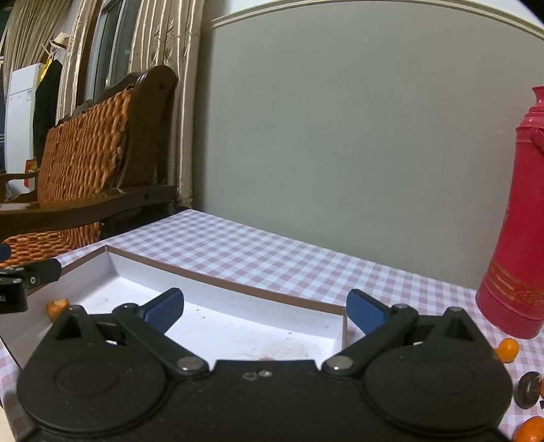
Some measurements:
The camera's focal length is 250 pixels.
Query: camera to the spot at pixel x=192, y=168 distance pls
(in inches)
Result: 27.5 in
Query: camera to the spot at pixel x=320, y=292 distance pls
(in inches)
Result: 13.3 in
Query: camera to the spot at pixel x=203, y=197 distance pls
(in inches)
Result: 27.6 in
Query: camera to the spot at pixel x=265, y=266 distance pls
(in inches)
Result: 15.7 in
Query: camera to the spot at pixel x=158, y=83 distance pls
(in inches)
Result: 21.1 in
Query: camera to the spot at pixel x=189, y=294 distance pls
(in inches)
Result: 11.2 in
